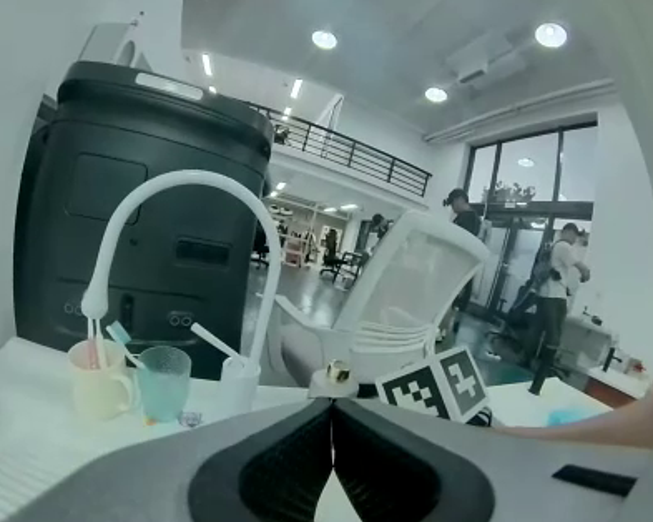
### Could you estimate how far the teal cup seen at <163, 383> is from the camera? Give it in feet.
0.9 feet.

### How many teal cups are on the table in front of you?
Just one.

### Estimate the distance that separates the point seen at <165, 180> and the teal cup seen at <163, 383>. Give it in feet.
0.9 feet.

### The point at <379, 88> or the point at <530, 216>, which one's closer?
The point at <530, 216>.

### Which is further into the scene, the point seen at <165, 180> or the point at <427, 87>?
The point at <427, 87>.

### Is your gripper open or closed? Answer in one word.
Closed

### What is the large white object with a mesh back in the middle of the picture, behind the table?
It is an office chair.

